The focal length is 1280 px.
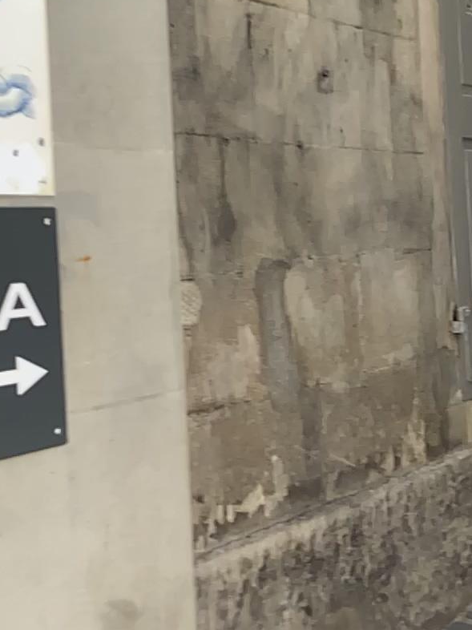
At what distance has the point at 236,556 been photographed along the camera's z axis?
9.09ft

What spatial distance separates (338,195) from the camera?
3.19m

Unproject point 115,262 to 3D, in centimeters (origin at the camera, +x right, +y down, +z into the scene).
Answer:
(-22, -10, 234)

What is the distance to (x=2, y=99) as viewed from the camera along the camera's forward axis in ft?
6.84

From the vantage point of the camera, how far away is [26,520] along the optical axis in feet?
7.00

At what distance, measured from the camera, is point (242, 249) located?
9.33ft

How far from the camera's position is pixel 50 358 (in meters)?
2.18

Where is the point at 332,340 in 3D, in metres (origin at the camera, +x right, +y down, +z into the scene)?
(0.24, 0.06, 3.16)

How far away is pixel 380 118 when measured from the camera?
11.1ft

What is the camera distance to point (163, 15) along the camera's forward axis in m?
2.54

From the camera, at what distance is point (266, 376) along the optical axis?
2916 millimetres

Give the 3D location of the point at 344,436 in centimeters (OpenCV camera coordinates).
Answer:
(27, 30, 319)
